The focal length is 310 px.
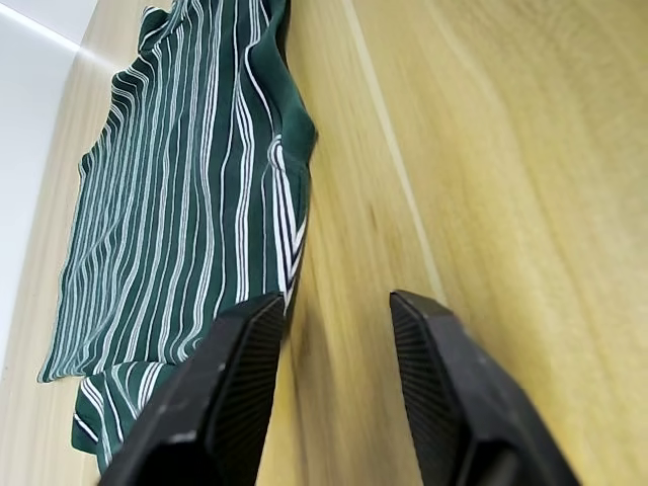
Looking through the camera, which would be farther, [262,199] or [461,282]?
[262,199]

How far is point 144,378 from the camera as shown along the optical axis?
18.2cm

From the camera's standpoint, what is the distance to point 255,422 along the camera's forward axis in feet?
0.23

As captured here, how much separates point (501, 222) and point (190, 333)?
0.16 m

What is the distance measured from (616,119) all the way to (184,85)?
27.1 centimetres

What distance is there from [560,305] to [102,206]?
1.363ft

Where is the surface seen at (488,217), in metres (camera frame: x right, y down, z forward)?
(0.048, -0.014, 0.092)

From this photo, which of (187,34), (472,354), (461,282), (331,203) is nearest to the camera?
(472,354)

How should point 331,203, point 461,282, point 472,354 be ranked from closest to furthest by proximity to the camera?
point 472,354
point 461,282
point 331,203

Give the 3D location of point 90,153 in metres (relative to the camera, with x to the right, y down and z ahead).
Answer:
(-0.334, -0.154, 0.430)

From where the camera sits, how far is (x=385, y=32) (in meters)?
0.13

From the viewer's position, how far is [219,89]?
200mm

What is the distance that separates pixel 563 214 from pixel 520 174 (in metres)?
0.02

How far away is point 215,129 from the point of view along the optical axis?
7.67 inches

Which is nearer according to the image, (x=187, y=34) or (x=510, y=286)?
(x=510, y=286)

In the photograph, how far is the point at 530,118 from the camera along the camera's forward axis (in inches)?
3.49

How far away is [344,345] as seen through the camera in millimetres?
115

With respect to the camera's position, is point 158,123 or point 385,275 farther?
point 158,123

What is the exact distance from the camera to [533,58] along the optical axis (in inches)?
3.56

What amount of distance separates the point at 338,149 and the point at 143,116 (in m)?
0.28

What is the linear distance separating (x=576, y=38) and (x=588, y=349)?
0.09m

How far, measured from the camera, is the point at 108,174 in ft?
1.16

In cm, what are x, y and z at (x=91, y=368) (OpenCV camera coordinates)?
(-18.8, 8.3, 24.3)
